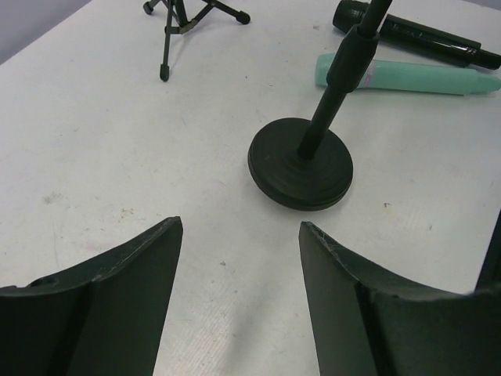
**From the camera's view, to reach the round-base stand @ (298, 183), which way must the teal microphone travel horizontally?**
Left

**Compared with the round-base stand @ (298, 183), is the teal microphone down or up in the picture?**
Up

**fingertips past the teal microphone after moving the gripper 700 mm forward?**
Yes

